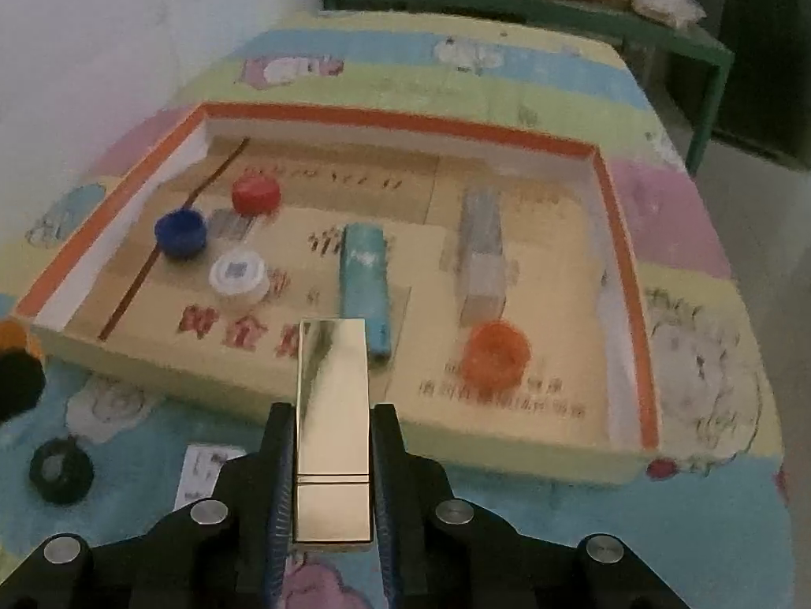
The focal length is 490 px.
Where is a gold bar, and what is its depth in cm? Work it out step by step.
Location: (332, 423)
Opposite edges: (296, 432), (370, 432)
Size in pixels = 370 - 296 = 74 px
Real size ~ 1.7 cm
Distance from the camera = focal length * real size / size in pixels = 490 * 1.7 / 74 = 11.3 cm
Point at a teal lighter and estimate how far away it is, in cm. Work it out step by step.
Location: (366, 271)
Opposite edges: (338, 292), (390, 291)
Size in pixels = sqrt((390 - 338)**2 + (292 - 291)**2) = 52 px
Real size ~ 2.5 cm
Distance from the camera = focal length * real size / size in pixels = 490 * 2.5 / 52 = 23.6 cm
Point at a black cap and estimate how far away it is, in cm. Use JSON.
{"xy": [60, 470], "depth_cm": 17.5}
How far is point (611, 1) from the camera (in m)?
0.701
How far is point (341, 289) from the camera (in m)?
0.237
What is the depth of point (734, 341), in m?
0.211
